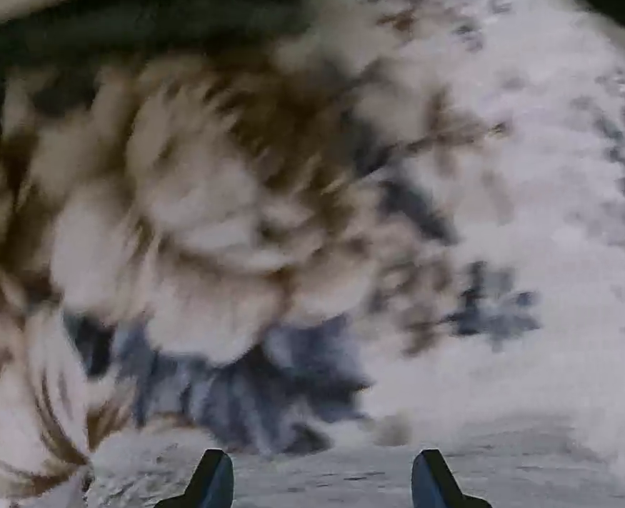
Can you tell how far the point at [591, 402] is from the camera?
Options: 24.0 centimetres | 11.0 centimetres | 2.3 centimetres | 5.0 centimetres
24.0 centimetres
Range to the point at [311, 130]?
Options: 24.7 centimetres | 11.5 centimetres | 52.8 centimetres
24.7 centimetres
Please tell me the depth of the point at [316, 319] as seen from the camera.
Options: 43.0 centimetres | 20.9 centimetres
20.9 centimetres
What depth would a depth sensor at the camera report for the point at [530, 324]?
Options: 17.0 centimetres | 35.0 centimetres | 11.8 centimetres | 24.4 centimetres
24.4 centimetres
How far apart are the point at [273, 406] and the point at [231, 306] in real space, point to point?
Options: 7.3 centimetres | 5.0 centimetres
5.0 centimetres
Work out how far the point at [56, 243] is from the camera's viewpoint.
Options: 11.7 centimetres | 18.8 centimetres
18.8 centimetres
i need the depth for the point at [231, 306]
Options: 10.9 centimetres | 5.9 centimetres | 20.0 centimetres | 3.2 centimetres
20.0 centimetres
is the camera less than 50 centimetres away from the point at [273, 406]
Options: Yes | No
Yes
